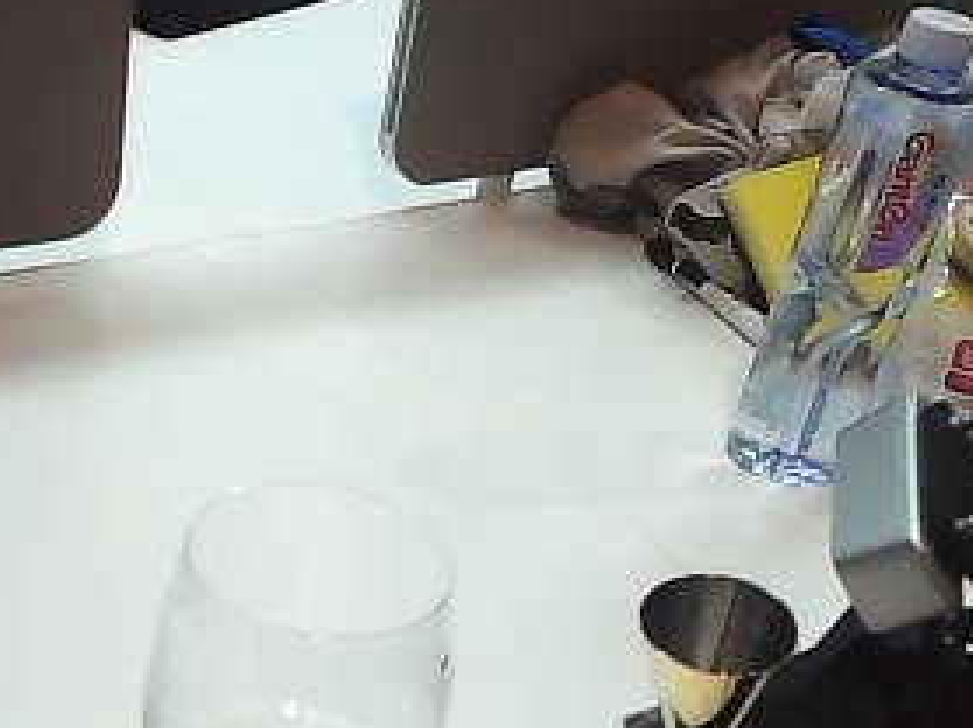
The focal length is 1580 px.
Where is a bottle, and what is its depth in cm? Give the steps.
Position in the image: (904, 141)
Edges: (787, 480), (946, 13)
Apparent span = √((946 − 787)² + (480 − 13)²) = 493 px
Real span ≈ 23.8 cm
Depth = focal length × real span / apparent span = 1580 × 23.8 / 493 = 76.3 cm
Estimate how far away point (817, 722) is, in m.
0.45
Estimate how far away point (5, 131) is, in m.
0.85
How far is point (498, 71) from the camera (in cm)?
102.2
